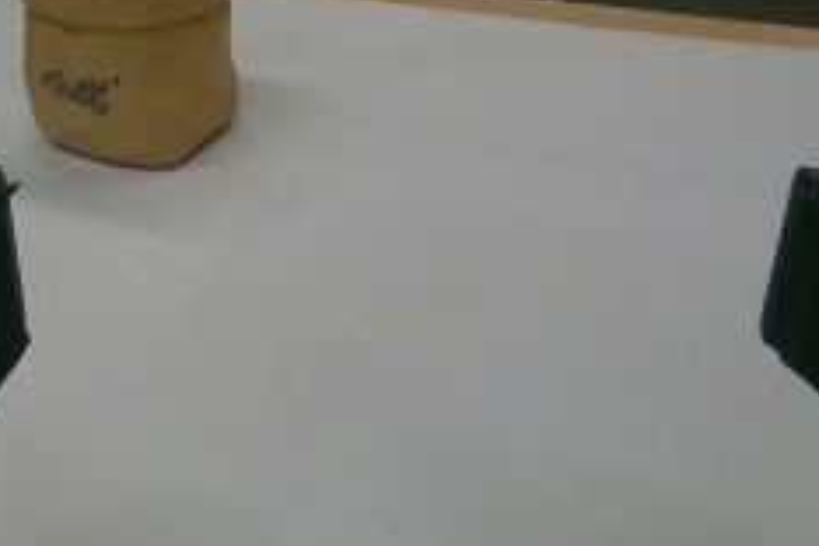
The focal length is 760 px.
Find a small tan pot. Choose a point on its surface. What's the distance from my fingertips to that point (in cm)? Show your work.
Where the fingertips would meet: at (387, 215), depth ~ 11.2 cm
Small tan pot: at (131, 71), depth ~ 27.5 cm
Ahead = object depth - fingertip depth = 27.5 - 11.2 = 16.3 cm
Right of the fingertips ~ -8.0 cm
Down from the fingertips ~ -4.2 cm
Straight-line distance = sqrt(ahead**2 + right**2 + down**2) = sqrt(16.3**2 + (-8.0)**2 + (-4.2)**2) = 18.6 cm
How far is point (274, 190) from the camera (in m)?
0.284
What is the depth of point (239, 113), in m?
0.340
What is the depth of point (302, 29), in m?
0.428
